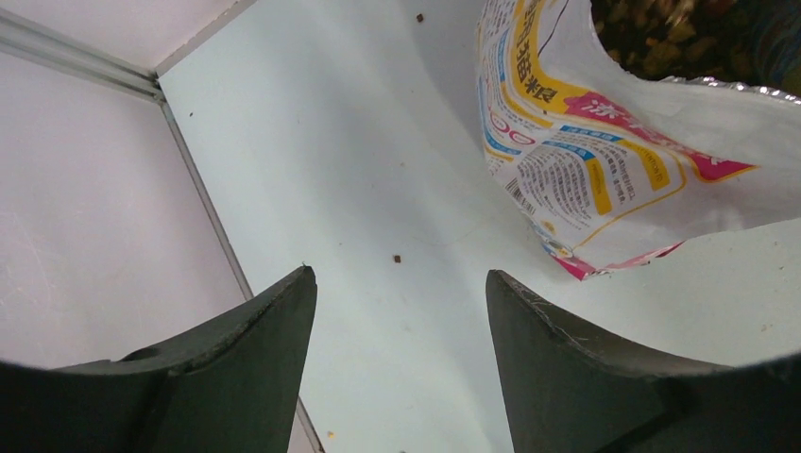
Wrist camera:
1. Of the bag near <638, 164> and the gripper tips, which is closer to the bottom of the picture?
the gripper tips
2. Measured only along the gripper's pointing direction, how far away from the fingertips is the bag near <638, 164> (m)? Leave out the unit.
0.09
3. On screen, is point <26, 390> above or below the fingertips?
below
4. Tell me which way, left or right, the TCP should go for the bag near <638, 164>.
right
